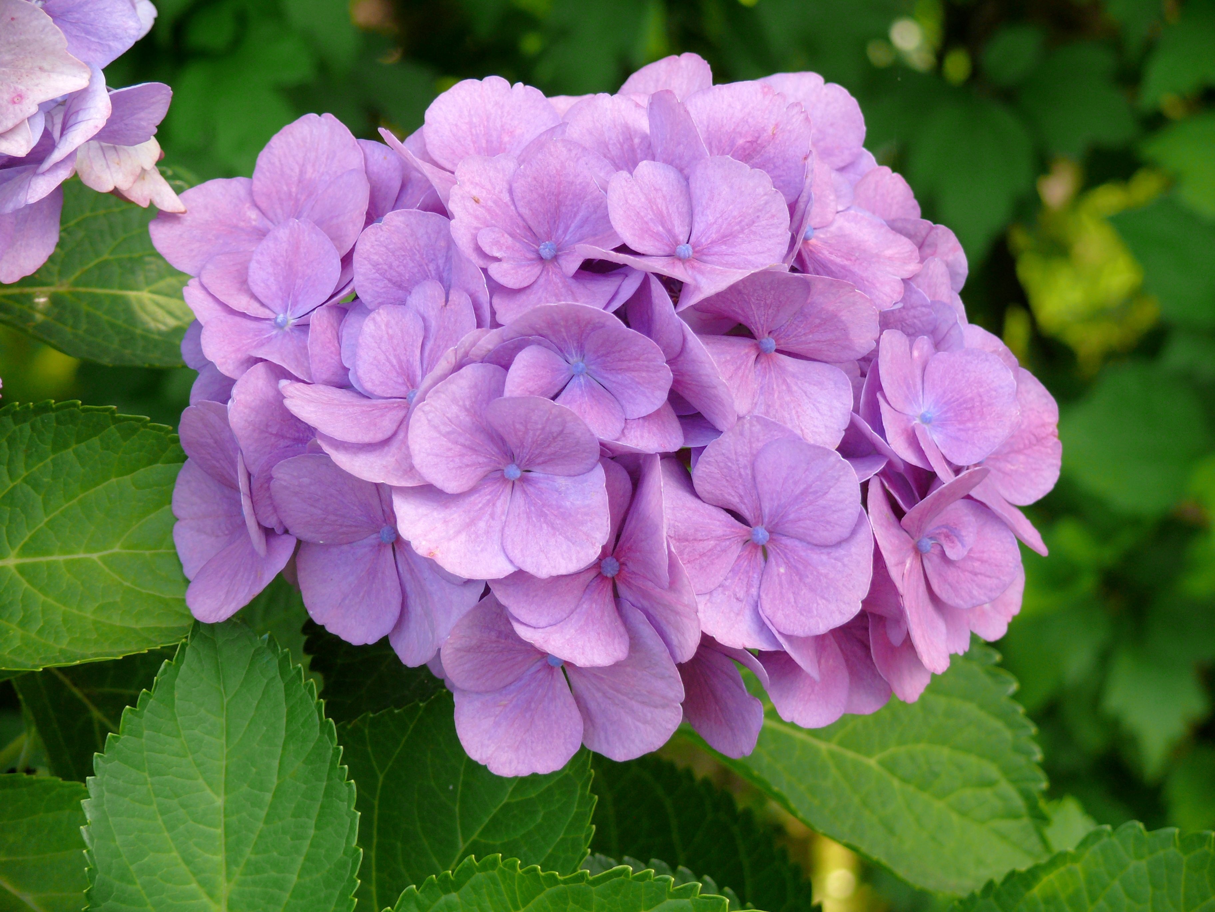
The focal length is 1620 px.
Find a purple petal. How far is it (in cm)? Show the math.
Pixel: (629, 696)
Endpoints: (614, 759), (648, 623)
Apparent size = sqrt((648 - 614)^2 + (759 - 623)^2) = 140 px
Real size ≈ 2.6 cm
Depth = focal length * real size / apparent size = 1620 * 2.6 / 140 = 30.1 cm
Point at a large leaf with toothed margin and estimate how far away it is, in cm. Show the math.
Pixel: (918, 780)
Endpoints: (723, 760), (1044, 784)
Apparent size = sqrt((1044 - 723)^2 + (784 - 760)^2) = 322 px
Real size ≈ 7.7 cm
Depth = focal length * real size / apparent size = 1620 * 7.7 / 322 = 38.7 cm
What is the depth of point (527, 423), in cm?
28.9
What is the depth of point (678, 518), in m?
0.298
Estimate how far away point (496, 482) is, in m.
0.299
